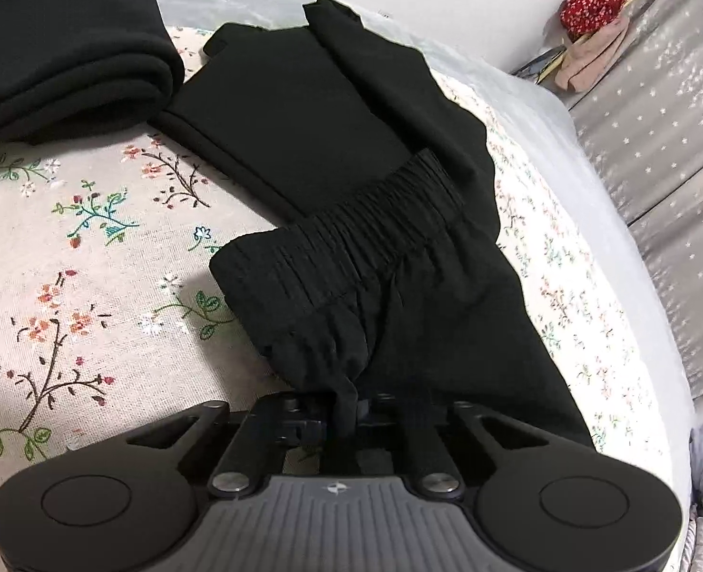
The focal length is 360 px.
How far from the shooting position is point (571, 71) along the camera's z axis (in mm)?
1471

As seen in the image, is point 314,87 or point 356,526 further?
point 314,87

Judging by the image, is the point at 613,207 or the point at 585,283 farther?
the point at 613,207

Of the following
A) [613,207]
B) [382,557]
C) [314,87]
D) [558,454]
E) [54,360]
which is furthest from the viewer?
[613,207]

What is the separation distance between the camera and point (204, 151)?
0.162 m

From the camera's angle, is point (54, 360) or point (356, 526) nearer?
point (356, 526)

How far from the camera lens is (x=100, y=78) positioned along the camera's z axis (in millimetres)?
107

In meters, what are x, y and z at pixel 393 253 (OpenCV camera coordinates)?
(0.018, -0.014, 0.156)

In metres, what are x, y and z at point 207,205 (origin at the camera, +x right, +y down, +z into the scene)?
(-0.070, -0.040, 0.162)

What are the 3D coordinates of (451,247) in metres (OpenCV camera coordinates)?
(0.048, -0.019, 0.166)

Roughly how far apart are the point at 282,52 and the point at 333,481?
25.4 centimetres

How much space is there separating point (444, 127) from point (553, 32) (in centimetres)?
215.0

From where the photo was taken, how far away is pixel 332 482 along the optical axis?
0.197 feet

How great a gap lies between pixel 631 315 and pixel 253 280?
680mm

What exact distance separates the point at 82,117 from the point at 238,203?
0.095 m

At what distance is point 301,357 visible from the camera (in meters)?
0.125

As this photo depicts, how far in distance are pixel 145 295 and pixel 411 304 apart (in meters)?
0.112

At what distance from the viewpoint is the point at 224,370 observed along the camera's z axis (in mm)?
133

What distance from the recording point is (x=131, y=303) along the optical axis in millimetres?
121

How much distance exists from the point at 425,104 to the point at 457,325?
20.5cm

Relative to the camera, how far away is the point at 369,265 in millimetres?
151

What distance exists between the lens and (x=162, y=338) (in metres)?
0.123

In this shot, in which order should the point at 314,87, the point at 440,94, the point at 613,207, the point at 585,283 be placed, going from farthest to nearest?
the point at 613,207 > the point at 585,283 > the point at 440,94 > the point at 314,87
